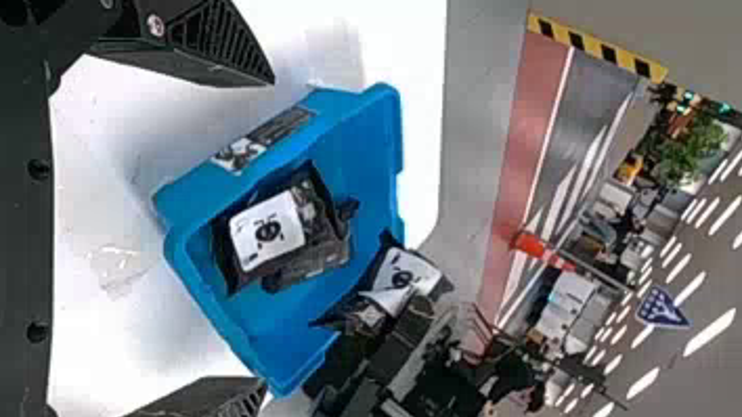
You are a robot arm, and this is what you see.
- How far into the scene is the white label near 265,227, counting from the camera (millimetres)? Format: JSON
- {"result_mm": 404}
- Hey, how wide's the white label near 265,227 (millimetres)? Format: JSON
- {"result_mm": 62}
